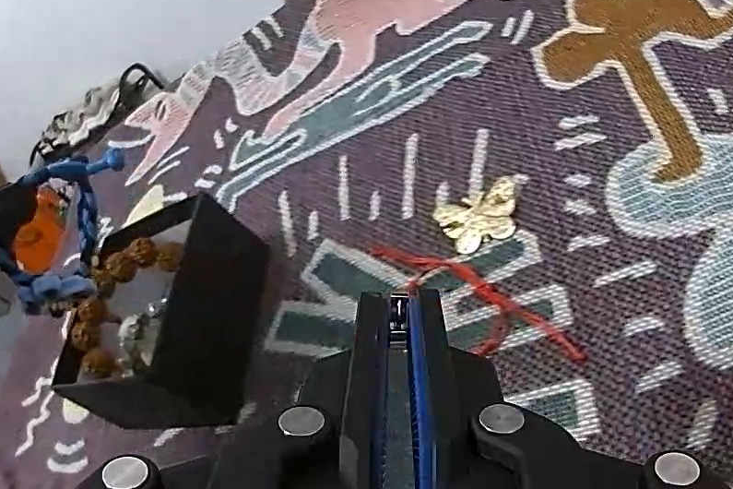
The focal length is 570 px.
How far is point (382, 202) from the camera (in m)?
0.31
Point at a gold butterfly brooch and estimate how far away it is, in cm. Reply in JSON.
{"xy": [472, 222], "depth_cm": 26.2}
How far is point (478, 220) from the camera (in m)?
0.26
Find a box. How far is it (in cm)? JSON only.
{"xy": [195, 373], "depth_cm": 25.0}
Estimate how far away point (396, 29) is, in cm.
43.4
